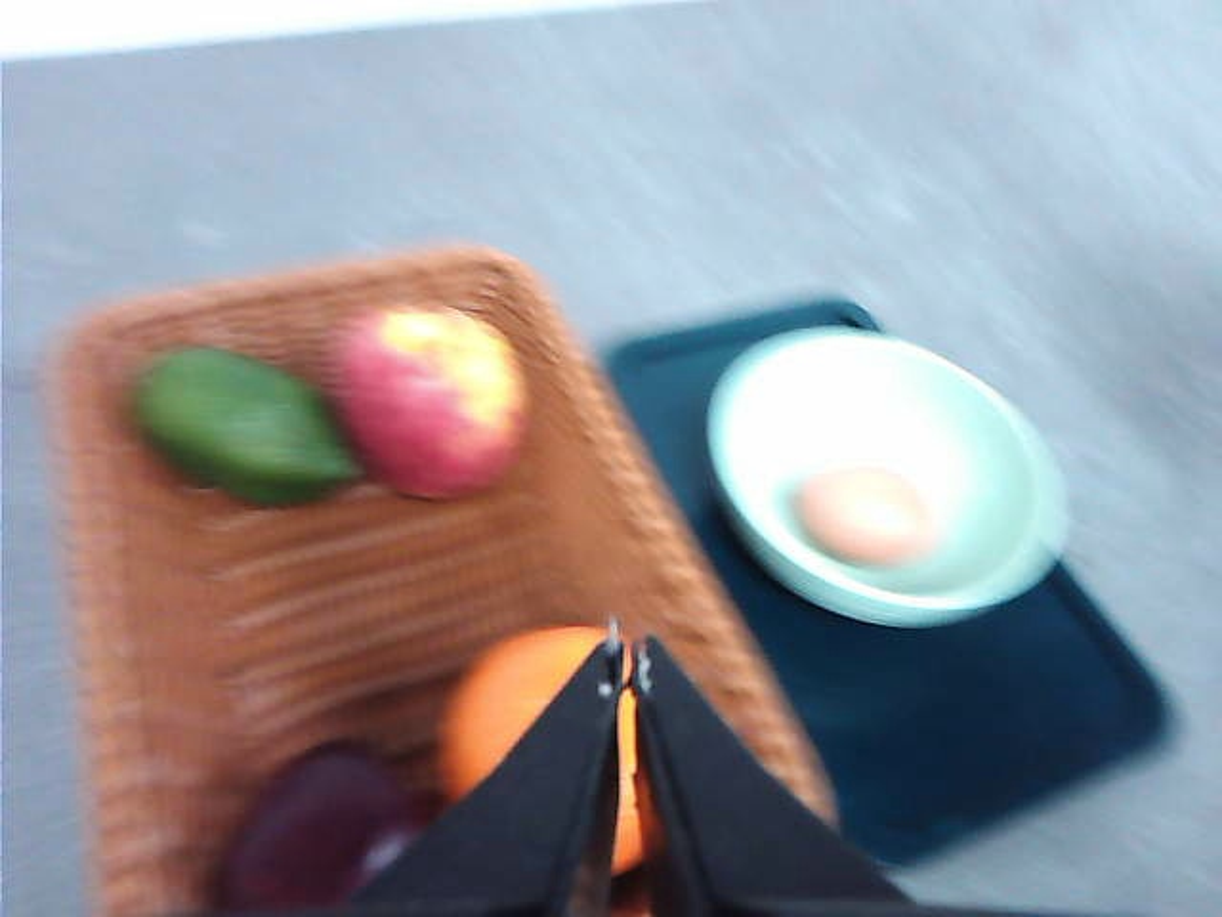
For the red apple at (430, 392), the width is 0.072 metres.
